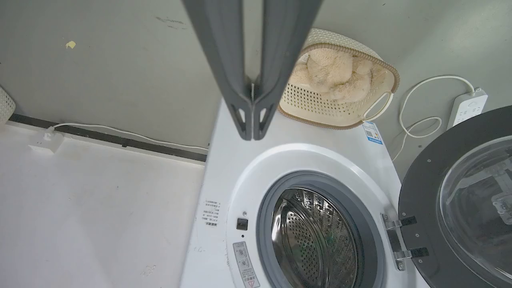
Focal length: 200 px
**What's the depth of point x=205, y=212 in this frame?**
about 37.2 cm

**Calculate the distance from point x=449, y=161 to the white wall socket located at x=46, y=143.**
about 139.5 cm

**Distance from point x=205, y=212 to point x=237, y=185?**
about 8.9 cm

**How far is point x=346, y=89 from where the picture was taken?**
about 53.5 cm

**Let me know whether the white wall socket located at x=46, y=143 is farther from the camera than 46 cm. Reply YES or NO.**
YES

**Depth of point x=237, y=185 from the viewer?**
about 43.3 cm

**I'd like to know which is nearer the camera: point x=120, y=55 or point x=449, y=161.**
point x=449, y=161

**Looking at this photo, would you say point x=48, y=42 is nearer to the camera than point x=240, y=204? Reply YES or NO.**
NO

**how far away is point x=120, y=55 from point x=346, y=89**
about 70.4 cm

